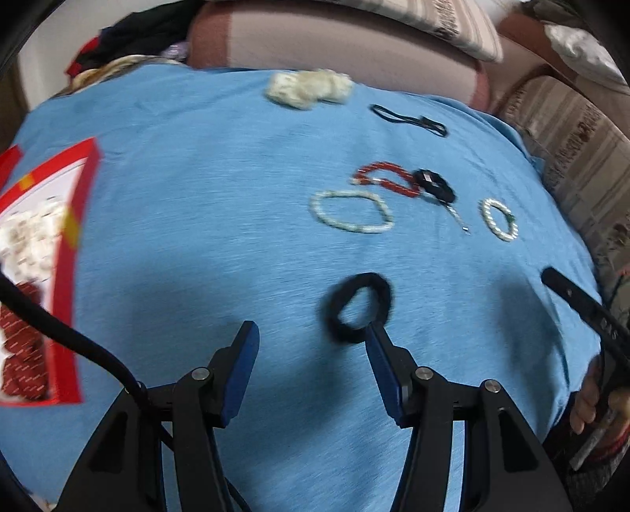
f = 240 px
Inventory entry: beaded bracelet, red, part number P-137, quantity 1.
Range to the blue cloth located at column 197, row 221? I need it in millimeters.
162
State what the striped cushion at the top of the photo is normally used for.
It is normally used for resting or leaning on comfortably.
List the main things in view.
In view are a blue cloth, several bracelets and hair ties, a cream scrunchie, a red-edged box, striped cushions, some piled fabric, a person's hand and black gripper jaws.
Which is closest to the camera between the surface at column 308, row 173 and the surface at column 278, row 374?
surface at column 278, row 374
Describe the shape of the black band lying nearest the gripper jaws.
It is a ring, roughly oval with an open middle.
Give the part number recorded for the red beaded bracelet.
The part number recorded is P-137.
